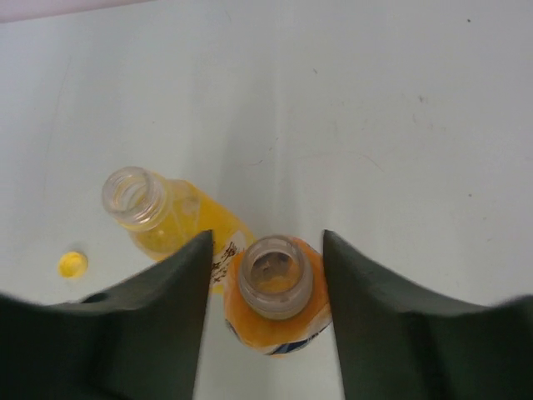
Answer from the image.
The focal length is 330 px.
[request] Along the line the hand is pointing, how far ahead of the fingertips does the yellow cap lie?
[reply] 4.0in
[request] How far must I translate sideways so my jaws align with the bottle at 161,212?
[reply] 2.1in left
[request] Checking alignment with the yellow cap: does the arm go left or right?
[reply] Left
